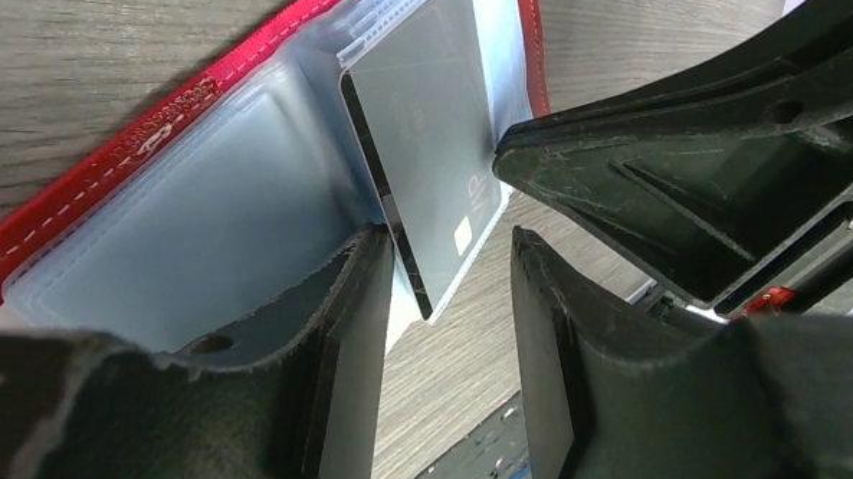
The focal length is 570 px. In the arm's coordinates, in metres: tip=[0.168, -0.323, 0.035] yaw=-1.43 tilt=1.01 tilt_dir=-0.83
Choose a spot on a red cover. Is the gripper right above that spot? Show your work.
Red cover: at (30, 227)
Where the gripper would land: (423, 232)
Gap right in the image ~ -0.082 m
Gap up in the image ~ 0.030 m
Image right, in the arm's axes = (cos(yaw), sin(yaw)) = (cos(-1.43), sin(-1.43)) = (0.140, -0.990)
Image up, in the arm's axes = (-sin(yaw), cos(yaw)) = (0.990, 0.140)
Move = gap right * image right + gap up * image up = -0.082 * (0.140, -0.990) + 0.030 * (0.990, 0.140) = (0.018, 0.085) m
Target = tip + move = (0.168, -0.323) + (0.018, 0.085) = (0.186, -0.238) m
Distance to move = sqrt(0.018**2 + 0.085**2) = 0.087 m
Lined up (within 0.02 m)? 0.087 >= 0.02, so no
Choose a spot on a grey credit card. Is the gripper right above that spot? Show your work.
Grey credit card: at (413, 94)
Where the gripper would land: (423, 232)
Gap right in the image ~ -0.003 m
Gap up in the image ~ 0.039 m
Image right, in the arm's axes = (cos(yaw), sin(yaw)) = (cos(-1.43), sin(-1.43)) = (0.140, -0.990)
Image up, in the arm's axes = (-sin(yaw), cos(yaw)) = (0.990, 0.140)
Move = gap right * image right + gap up * image up = -0.003 * (0.140, -0.990) + 0.039 * (0.990, 0.140) = (0.038, 0.008) m
Target = tip + move = (0.168, -0.323) + (0.038, 0.008) = (0.206, -0.315) m
Distance to move = sqrt(0.038**2 + 0.008**2) = 0.039 m
Lined up (within 0.02 m)? 0.039 >= 0.02, so no
